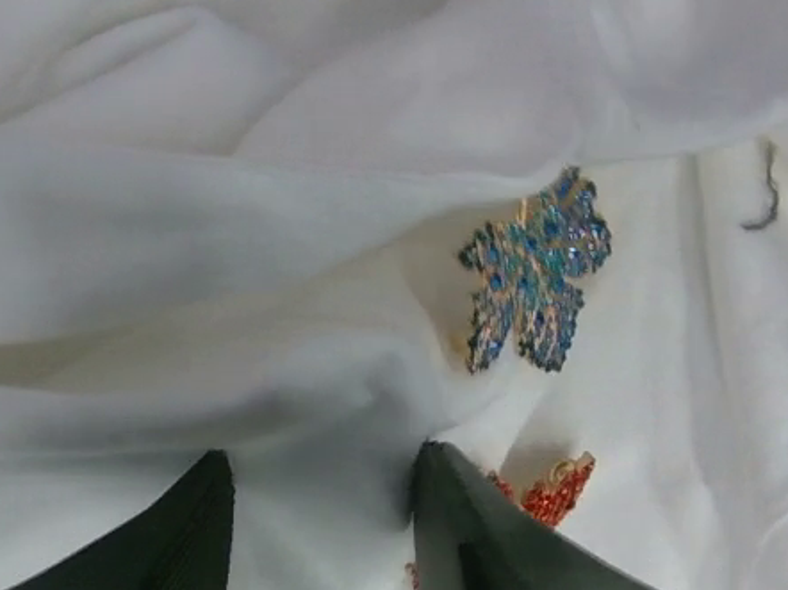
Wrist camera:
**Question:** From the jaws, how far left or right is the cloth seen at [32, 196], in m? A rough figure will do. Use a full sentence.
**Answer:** The side offset from the fingertips to the cloth seen at [32, 196] works out to 0.04m to the left.

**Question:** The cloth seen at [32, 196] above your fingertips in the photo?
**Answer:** Yes.

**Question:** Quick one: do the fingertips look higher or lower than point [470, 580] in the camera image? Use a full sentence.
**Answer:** The fingertips are higher in the camera image.

